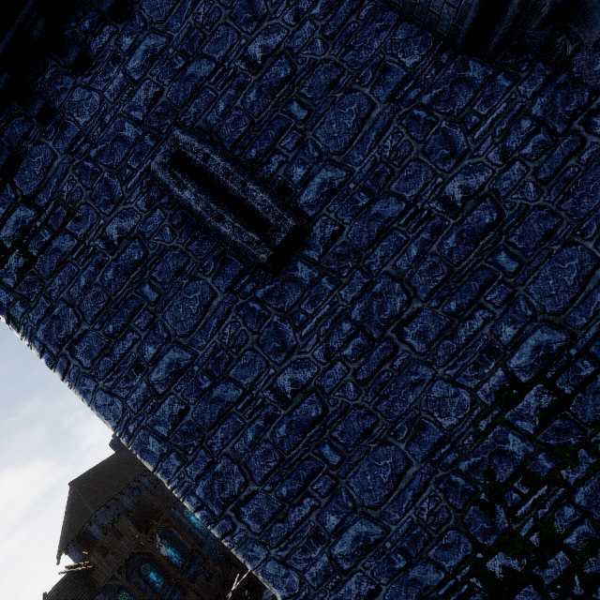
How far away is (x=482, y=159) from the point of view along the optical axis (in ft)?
13.1

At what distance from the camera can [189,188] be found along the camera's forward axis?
432cm

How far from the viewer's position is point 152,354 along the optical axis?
15.2 ft

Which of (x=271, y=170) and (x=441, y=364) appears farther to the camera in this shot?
(x=271, y=170)

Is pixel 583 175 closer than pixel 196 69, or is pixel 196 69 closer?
pixel 583 175

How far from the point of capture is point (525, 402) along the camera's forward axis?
386 centimetres

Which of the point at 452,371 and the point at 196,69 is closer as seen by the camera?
the point at 452,371

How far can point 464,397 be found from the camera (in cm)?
396

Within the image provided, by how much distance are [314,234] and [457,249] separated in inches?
76.4

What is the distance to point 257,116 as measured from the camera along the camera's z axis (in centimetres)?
444

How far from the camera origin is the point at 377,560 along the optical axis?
161 inches

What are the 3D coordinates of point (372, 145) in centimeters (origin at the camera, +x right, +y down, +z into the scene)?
(101, -215, 419)

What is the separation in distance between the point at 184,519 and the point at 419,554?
42278 millimetres

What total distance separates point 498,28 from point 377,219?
8.34ft

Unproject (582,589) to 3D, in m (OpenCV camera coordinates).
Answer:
(3.51, 3.60, 3.73)

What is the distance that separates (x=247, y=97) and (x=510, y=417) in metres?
5.76

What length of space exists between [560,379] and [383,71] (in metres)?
4.71

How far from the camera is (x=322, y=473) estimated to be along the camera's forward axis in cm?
422

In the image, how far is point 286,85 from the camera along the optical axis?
4.38m

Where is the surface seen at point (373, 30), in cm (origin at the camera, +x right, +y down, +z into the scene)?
(103, -378, 421)

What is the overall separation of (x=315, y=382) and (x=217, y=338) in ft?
5.20
